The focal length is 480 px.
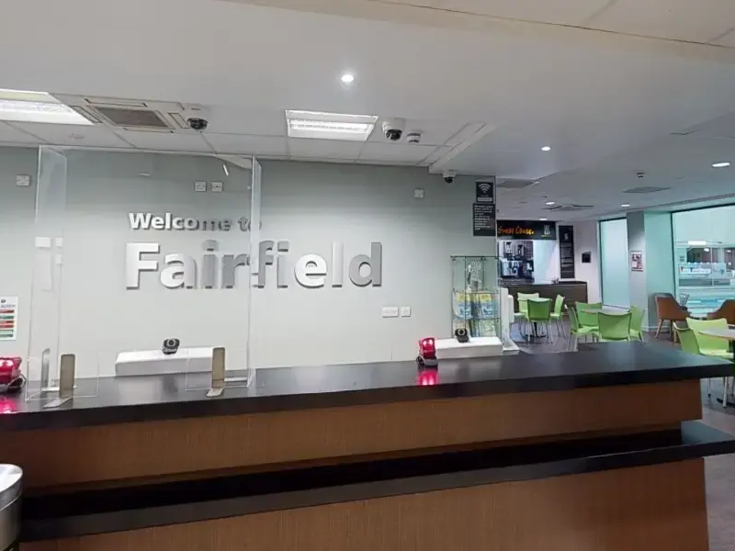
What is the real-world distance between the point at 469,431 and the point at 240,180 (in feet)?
6.29

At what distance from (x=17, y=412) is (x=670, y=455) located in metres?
2.48

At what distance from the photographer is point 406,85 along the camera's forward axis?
2.75 m

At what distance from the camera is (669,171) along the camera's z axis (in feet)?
18.9

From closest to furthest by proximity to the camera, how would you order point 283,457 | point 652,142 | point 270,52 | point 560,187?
point 283,457 → point 270,52 → point 652,142 → point 560,187

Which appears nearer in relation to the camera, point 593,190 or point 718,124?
point 718,124

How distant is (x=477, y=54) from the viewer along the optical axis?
7.68 ft

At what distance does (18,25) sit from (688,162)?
6007 mm

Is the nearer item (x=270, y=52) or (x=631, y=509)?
(x=631, y=509)

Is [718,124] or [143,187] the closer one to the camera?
[718,124]

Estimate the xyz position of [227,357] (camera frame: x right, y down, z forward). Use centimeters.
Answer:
(-57, 34, 206)

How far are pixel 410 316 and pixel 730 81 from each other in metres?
3.44

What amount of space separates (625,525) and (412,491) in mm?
1045

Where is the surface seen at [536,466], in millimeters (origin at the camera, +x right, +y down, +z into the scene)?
(681, 765, 1859)

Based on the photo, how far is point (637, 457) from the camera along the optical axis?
6.33 ft

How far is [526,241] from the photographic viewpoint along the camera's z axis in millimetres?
14273

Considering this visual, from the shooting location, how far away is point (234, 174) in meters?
2.95

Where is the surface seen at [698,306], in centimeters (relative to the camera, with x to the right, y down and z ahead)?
(745, 69, 1005)

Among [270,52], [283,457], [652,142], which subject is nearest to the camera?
[283,457]

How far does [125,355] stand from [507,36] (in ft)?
7.79

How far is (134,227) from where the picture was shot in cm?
455

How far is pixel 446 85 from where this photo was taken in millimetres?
2733

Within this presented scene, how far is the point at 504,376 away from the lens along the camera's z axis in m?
1.97
